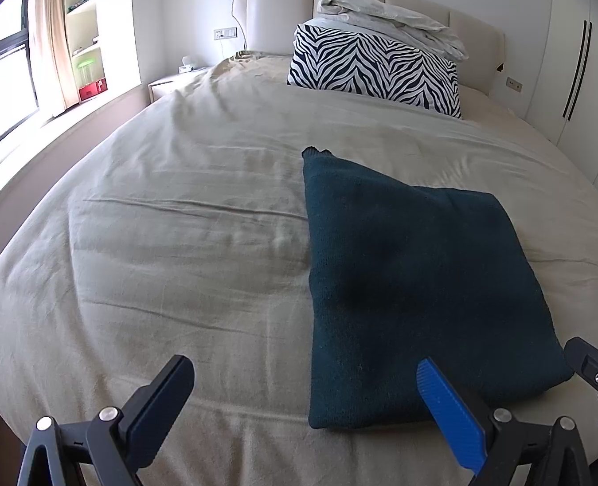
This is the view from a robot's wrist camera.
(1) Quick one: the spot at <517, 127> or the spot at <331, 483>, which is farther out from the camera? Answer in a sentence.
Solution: Between the spot at <331, 483> and the spot at <517, 127>, the greater distance from the camera belongs to the spot at <517, 127>.
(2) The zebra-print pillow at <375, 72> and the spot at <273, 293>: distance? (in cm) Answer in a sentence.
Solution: The actual distance between the zebra-print pillow at <375, 72> and the spot at <273, 293> is close to 82 cm.
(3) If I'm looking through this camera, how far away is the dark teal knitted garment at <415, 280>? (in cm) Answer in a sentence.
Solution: The range from the camera to the dark teal knitted garment at <415, 280> is 19 cm.
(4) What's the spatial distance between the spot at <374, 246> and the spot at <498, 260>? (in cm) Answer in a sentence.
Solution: The distance separating the spot at <374, 246> and the spot at <498, 260> is roughly 13 cm.
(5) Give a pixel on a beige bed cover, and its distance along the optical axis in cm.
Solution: <171, 236>, 26 cm
